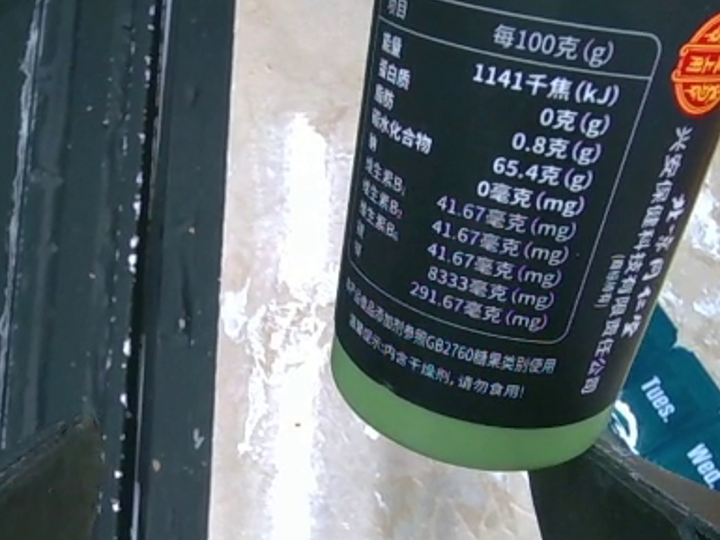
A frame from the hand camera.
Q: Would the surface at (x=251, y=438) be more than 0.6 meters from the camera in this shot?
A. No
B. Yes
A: A.
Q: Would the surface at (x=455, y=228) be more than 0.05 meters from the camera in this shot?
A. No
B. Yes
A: B.
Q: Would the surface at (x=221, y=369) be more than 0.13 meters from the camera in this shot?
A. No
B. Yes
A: B.
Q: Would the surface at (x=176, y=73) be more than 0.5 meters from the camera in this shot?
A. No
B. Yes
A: A.
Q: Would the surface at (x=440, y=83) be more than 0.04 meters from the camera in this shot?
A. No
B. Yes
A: B.
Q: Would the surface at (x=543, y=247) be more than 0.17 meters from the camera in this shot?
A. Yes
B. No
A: B.
